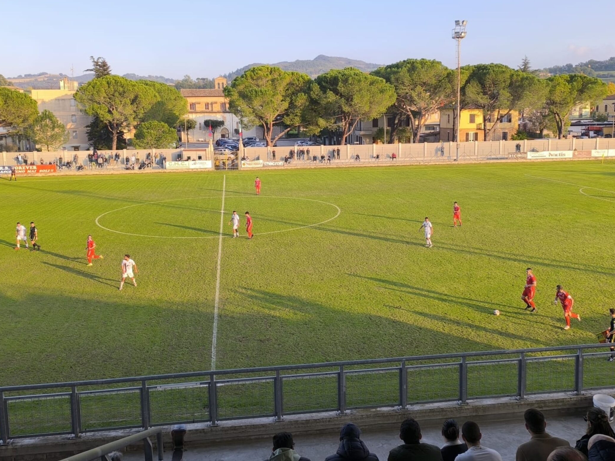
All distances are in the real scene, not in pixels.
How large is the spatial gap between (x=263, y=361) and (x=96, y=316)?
6276mm

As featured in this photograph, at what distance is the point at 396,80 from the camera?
76.5 meters

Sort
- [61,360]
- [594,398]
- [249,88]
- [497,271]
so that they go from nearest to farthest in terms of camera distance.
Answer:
[594,398], [61,360], [497,271], [249,88]

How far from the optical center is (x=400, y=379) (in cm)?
979

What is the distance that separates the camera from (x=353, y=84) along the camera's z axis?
71.4 m

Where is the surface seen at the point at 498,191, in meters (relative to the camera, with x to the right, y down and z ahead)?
(13.67, -2.83, 41.14)

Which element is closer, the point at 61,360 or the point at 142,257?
the point at 61,360

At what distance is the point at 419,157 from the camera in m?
73.2

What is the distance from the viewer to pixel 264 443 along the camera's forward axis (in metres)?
9.23

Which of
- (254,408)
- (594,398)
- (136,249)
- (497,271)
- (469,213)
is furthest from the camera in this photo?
(469,213)

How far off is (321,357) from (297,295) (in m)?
4.97

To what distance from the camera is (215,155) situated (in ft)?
225

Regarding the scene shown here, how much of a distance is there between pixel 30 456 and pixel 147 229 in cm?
2107

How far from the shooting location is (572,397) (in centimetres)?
991

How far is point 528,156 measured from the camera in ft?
226

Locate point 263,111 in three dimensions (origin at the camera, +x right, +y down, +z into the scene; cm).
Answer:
(-553, -1499, 7244)

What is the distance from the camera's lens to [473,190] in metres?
42.0

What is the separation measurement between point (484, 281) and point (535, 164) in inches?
1934

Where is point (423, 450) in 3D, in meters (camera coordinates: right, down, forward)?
(1.17, 2.21, 5.78)

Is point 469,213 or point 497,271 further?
point 469,213

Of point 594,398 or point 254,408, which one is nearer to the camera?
point 594,398

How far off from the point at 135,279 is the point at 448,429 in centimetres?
1612

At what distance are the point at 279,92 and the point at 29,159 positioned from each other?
103ft
